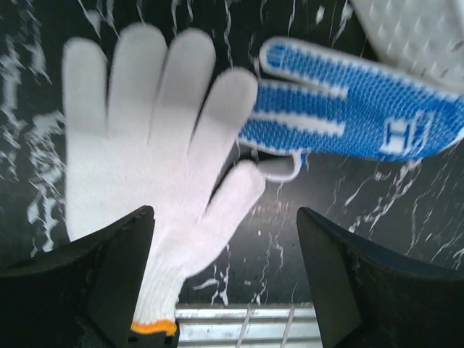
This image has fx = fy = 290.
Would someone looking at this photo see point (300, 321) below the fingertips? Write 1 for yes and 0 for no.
1

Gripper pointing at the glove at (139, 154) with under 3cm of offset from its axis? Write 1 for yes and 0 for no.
0

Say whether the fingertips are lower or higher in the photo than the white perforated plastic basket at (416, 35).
lower

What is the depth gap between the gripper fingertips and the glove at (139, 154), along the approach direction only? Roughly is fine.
6cm

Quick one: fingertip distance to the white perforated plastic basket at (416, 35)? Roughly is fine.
17cm

